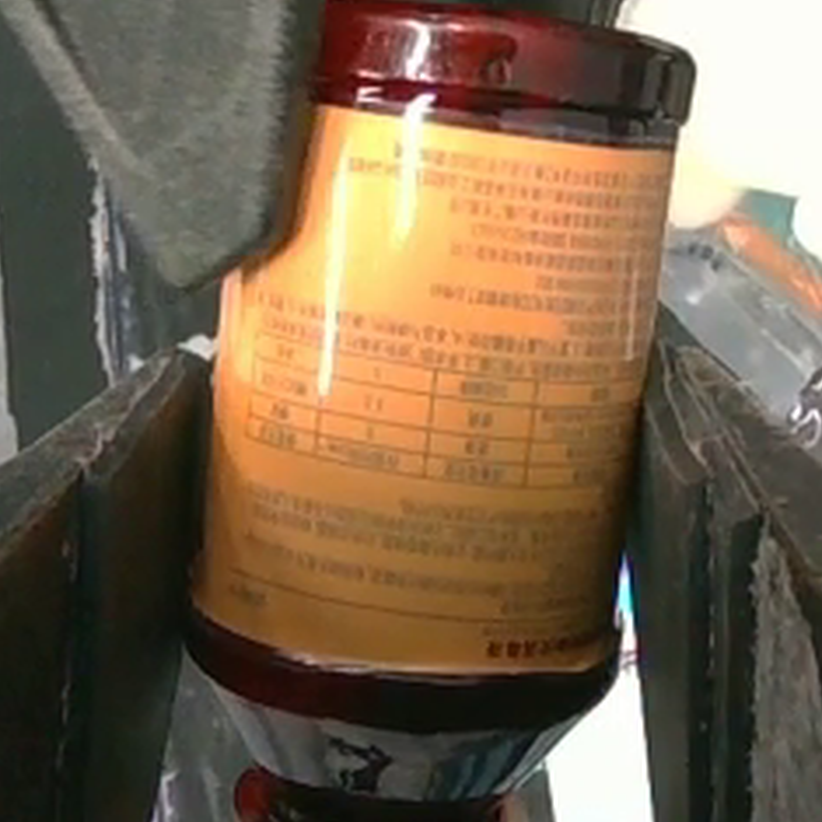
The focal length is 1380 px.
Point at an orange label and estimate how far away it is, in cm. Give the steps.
Location: (435, 358)
Endpoints: (389, 667), (464, 126)
Size in pixels = √((464 − 389)² + (667 − 126)²) = 546 px
True size ≈ 4.7 cm
Distance from the camera = focal length × true size / size in pixels = 1380 × 4.7 / 546 = 11.9 cm
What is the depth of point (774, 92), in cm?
28.9
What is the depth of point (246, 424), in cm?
12.3
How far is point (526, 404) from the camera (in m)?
0.118
